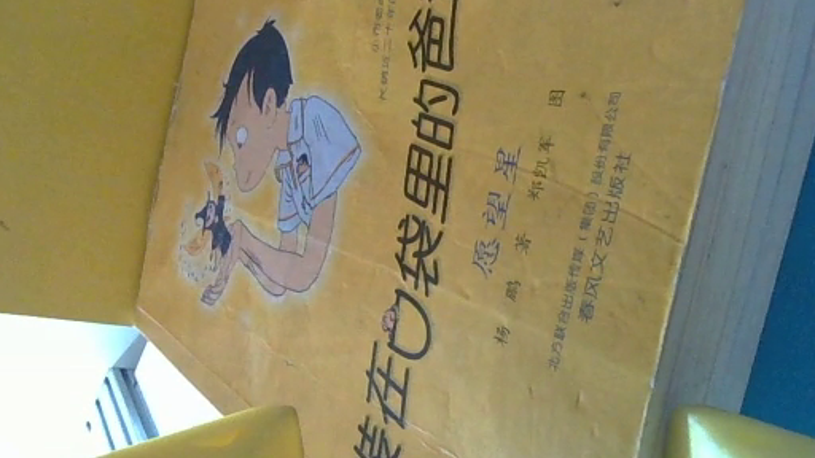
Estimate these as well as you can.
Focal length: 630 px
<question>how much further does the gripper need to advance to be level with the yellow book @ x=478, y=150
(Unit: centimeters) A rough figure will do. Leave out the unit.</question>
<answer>5</answer>
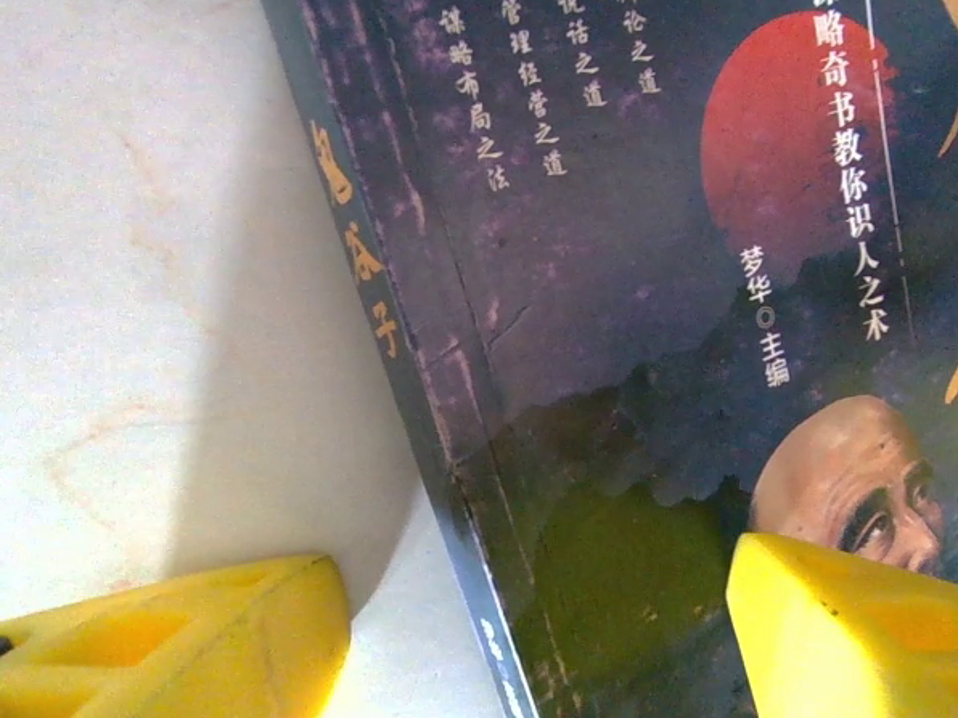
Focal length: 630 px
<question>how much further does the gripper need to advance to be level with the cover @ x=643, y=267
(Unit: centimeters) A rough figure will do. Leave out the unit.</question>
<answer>1</answer>
